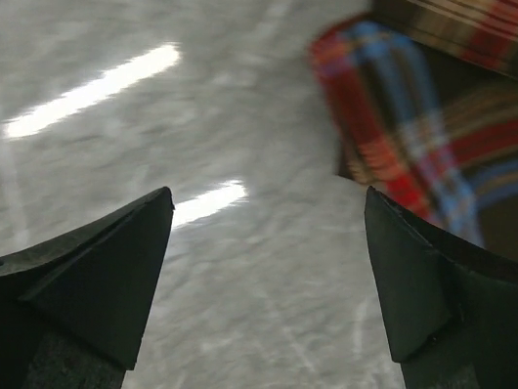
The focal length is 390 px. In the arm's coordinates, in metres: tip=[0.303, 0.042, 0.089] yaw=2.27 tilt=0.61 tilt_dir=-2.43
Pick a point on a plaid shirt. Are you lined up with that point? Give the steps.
Plaid shirt: at (475, 149)
Spot straight below the gripper: (274, 147)
Offset right in the image: about 0.107 m
Offset up in the image: about 0.006 m
Image right, in the arm's axes = (cos(yaw), sin(yaw)) = (cos(2.27), sin(2.27)) = (-0.644, 0.765)
Image up, in the arm's axes = (-sin(yaw), cos(yaw)) = (-0.765, -0.644)
Move = offset right * image right + offset up * image up = 0.107 * (-0.644, 0.765) + 0.006 * (-0.765, -0.644) = (-0.073, 0.078) m
Target = tip + move = (0.303, 0.042) + (-0.073, 0.078) = (0.230, 0.120) m
Length of the move = sqrt((-0.073)^2 + 0.078^2) = 0.107 m
Lined up (within 0.02 m)? 0.107 >= 0.02, so no
